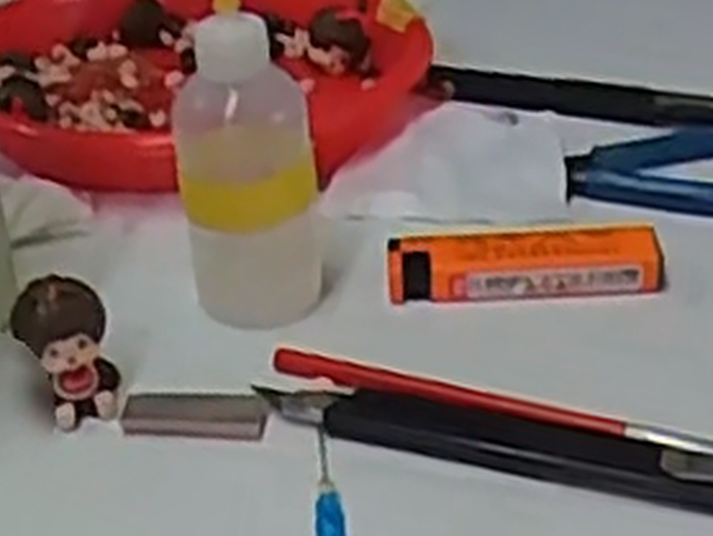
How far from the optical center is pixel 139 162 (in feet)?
1.602

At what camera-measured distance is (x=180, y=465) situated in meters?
0.388

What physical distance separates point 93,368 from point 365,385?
73 mm

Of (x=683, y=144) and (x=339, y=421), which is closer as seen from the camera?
(x=339, y=421)

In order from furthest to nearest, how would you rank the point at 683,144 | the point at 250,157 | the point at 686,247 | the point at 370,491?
the point at 683,144
the point at 686,247
the point at 250,157
the point at 370,491

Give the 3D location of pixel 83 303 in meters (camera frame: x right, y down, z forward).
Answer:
(-0.072, 0.009, 0.393)

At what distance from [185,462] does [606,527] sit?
0.109 meters

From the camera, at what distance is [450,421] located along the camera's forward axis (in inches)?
15.22

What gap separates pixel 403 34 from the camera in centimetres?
56.5

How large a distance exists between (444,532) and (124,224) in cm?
17.3

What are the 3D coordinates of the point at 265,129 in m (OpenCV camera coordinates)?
(-0.025, -0.037, 0.409)

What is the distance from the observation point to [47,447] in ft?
1.304

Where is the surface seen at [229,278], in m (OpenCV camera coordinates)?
(-0.038, 0.003, 0.445)

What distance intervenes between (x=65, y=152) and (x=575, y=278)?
174mm

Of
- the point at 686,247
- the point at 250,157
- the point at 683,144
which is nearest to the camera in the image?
the point at 250,157

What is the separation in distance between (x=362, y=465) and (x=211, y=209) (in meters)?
0.087

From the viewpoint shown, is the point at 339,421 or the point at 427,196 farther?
the point at 427,196

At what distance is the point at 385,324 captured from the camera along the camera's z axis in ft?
1.438

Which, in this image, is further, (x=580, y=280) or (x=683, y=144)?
(x=683, y=144)

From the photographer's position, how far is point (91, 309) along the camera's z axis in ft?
1.294

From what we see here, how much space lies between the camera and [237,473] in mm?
386

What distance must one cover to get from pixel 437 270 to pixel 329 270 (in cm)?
3.4

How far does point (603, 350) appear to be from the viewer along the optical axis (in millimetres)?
431
